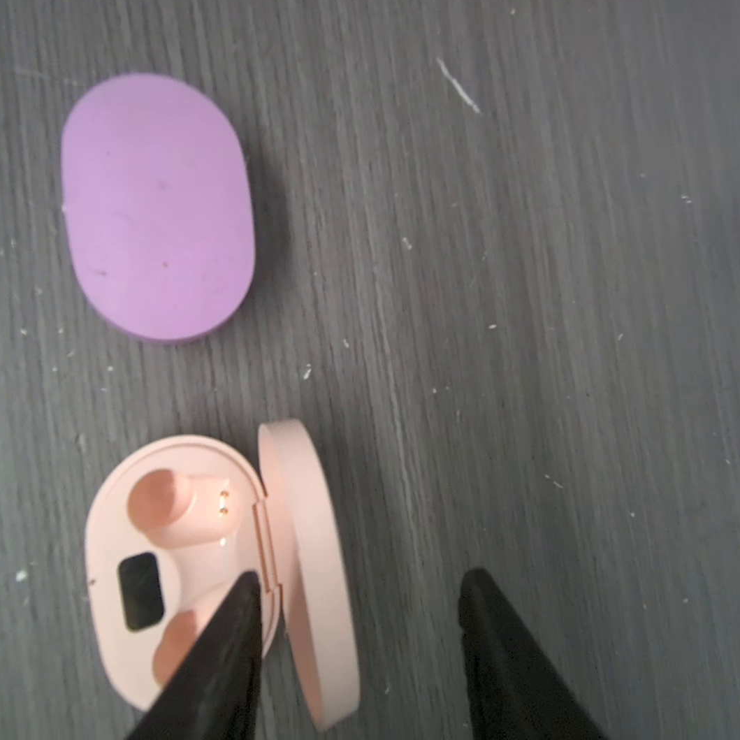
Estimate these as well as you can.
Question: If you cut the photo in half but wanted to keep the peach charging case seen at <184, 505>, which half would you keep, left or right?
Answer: left

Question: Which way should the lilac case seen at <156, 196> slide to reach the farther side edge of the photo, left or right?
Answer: right

